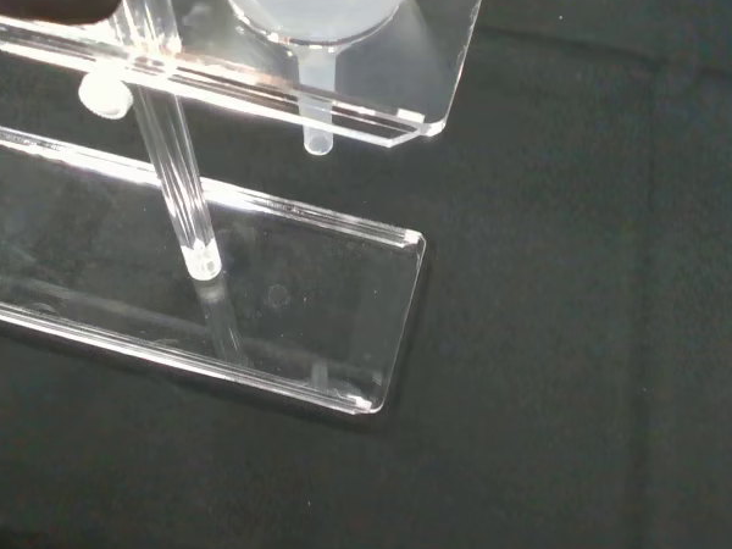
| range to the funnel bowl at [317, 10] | 16.6 cm |
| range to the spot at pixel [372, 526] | 30.7 cm |
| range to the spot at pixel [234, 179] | 38.6 cm |
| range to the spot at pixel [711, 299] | 36.8 cm |
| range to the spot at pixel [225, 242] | 36.6 cm |
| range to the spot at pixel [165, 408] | 32.7 cm |
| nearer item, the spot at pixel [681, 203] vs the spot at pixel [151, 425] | the spot at pixel [151, 425] |
